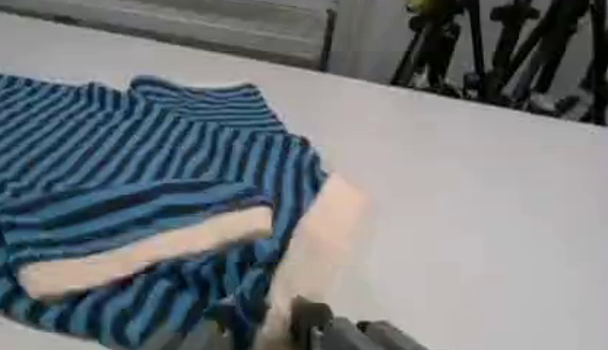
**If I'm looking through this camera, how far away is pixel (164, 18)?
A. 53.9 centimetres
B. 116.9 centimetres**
B. 116.9 centimetres

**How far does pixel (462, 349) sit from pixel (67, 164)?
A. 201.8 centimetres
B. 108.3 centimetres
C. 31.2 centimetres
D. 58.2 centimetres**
C. 31.2 centimetres

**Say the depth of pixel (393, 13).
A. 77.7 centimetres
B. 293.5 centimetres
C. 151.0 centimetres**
C. 151.0 centimetres

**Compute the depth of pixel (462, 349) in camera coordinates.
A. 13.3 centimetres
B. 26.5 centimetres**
B. 26.5 centimetres

